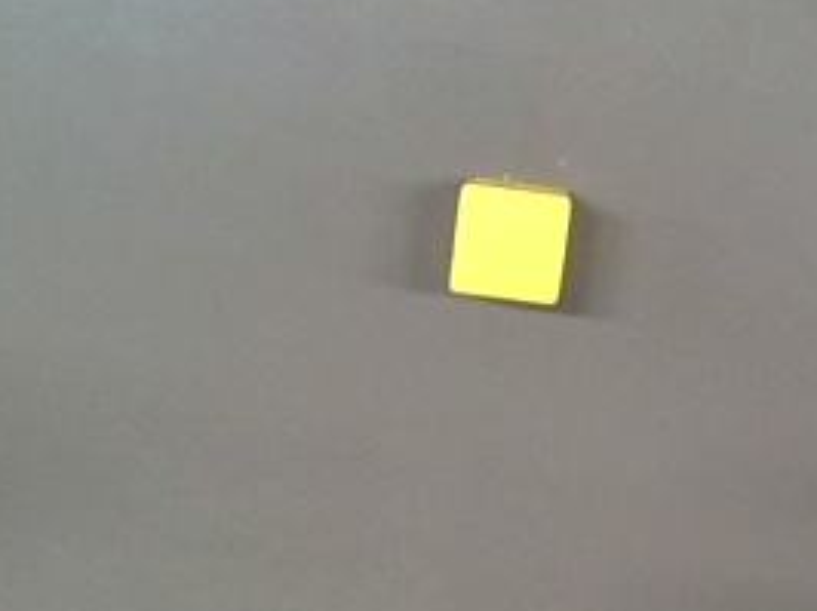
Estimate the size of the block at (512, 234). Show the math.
True span: about 5.4 cm
Edges: (505, 301), (519, 182)
Span in the image = sqrt((519 - 505)^2 + (301 - 182)^2) = 120 px
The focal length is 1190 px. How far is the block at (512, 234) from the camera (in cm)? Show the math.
Depth = focal length * true span / span in the image = 1190 * 5.4 / 120 = 53.5 cm
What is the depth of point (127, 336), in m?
0.596
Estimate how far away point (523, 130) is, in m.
0.569
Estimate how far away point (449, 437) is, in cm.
60.1
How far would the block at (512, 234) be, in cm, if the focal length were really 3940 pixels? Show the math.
Depth = focal length * true span / span in the image = 3940 * 5.4 / 120 = 177.3 cm
